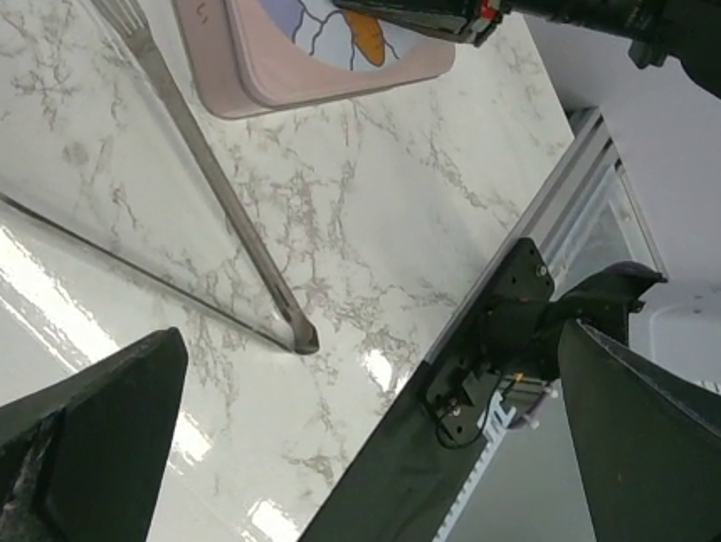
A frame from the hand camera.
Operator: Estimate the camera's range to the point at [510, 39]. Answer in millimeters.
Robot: That's 619 millimeters.
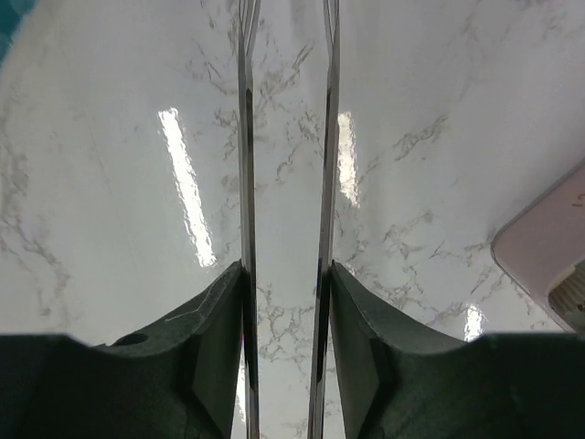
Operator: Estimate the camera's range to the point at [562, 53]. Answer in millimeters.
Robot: That's 204 millimeters.
